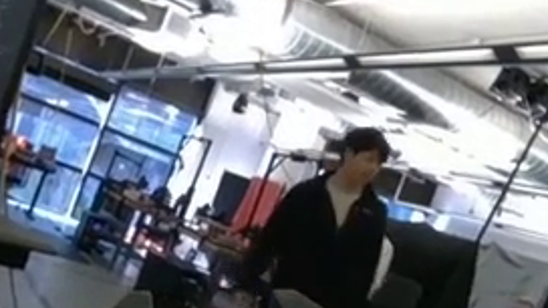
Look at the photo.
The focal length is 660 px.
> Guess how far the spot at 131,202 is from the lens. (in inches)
About 212.6 inches.
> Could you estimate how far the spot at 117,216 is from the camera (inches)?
About 211.9 inches.
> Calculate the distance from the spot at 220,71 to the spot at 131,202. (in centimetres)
About 135.3 centimetres.
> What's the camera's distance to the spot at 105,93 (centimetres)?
About 551.8 centimetres.
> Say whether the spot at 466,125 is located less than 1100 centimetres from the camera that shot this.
Yes.
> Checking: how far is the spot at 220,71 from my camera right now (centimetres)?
About 564.9 centimetres.
